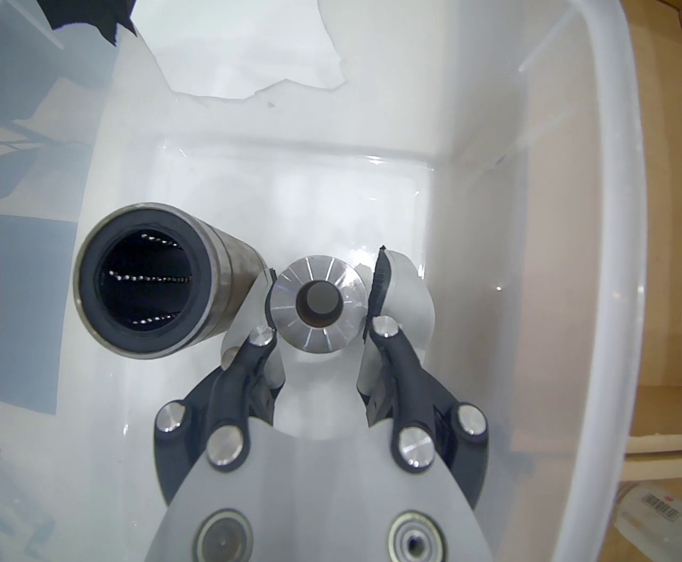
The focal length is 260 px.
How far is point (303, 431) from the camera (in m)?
0.146
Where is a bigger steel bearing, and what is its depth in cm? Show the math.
Position in the image: (219, 258)
Opposite edges: (122, 355), (193, 217)
Size in pixels = sqrt((193 - 122)^2 + (355 - 217)^2) = 155 px
Physical size ≈ 5.0 cm
Distance from the camera = focal length * physical size / size in pixels = 260 * 5.0 / 155 = 8.4 cm
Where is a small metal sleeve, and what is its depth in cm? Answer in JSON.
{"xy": [298, 326], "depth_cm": 9.7}
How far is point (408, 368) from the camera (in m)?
0.076
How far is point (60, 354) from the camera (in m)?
0.146
